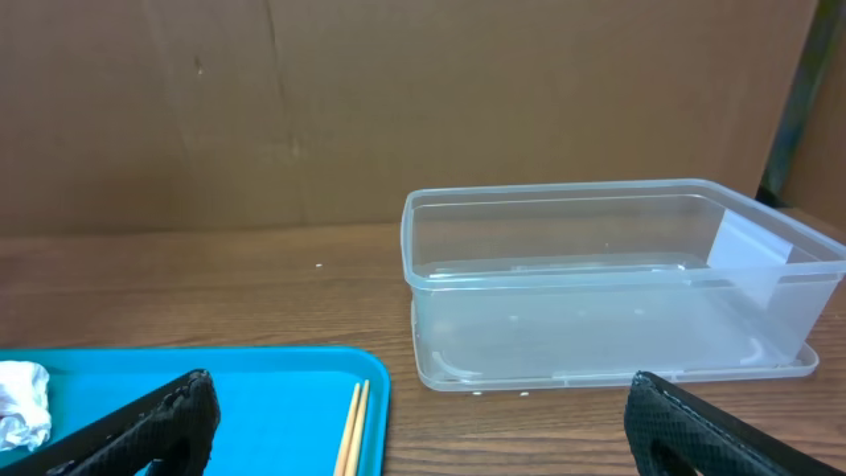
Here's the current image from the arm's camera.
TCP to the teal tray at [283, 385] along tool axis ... 19.2 centimeters
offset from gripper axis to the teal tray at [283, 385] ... 11.1 centimeters to the left / 18.2 centimeters down
